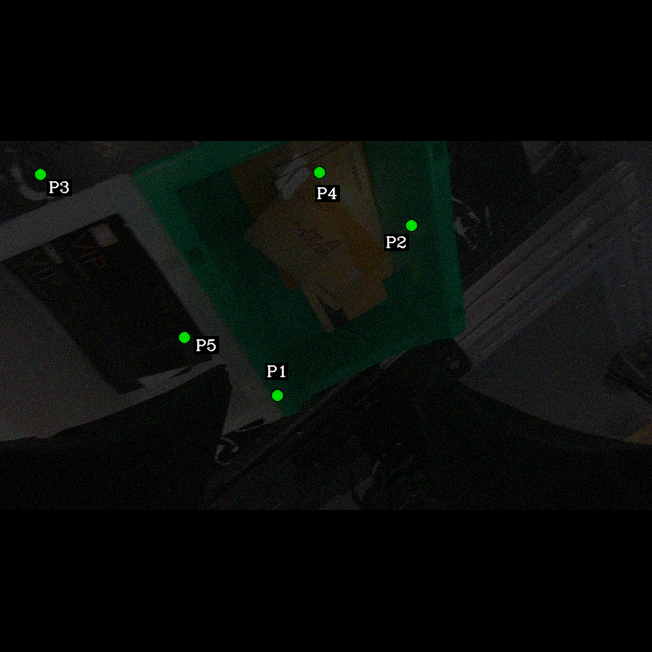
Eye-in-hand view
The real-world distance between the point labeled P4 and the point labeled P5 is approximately 5.5 in.
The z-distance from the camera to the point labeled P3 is 6.7 in.
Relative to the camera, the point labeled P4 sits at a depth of 8.0 in.
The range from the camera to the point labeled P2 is 7.8 in.
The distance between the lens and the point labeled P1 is 7.3 in.
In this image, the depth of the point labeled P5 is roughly 8.9 in.
